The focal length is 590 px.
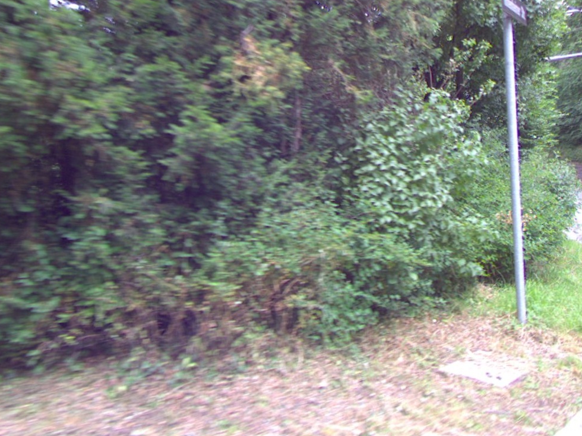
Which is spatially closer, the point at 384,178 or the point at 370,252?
the point at 370,252

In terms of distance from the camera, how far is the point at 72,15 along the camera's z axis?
3421 millimetres

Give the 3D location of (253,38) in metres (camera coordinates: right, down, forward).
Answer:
(-0.27, -1.25, 4.19)

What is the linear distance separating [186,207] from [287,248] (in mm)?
813

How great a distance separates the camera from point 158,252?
4389mm

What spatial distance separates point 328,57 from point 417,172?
1277 mm

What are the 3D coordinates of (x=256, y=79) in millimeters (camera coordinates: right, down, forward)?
(-228, -882, 3845)

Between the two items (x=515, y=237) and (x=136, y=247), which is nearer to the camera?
(x=136, y=247)

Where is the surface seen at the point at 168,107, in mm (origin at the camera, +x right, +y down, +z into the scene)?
(-869, -754, 4082)

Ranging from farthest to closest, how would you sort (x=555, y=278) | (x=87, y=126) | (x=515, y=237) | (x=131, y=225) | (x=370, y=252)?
(x=555, y=278)
(x=515, y=237)
(x=370, y=252)
(x=131, y=225)
(x=87, y=126)

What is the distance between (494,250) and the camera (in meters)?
7.15

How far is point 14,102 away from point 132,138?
2.89ft

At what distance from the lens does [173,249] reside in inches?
164

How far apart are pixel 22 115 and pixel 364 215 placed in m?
2.91

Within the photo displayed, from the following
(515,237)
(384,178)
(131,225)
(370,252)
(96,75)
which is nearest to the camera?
(96,75)

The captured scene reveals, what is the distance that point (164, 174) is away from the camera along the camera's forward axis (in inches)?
155

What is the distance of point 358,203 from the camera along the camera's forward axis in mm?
5635

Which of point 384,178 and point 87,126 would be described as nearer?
point 87,126

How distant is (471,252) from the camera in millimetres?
6511

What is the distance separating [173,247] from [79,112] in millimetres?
1221

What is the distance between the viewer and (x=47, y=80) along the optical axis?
329cm

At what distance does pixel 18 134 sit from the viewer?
345 centimetres

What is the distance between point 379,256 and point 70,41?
2.97 metres
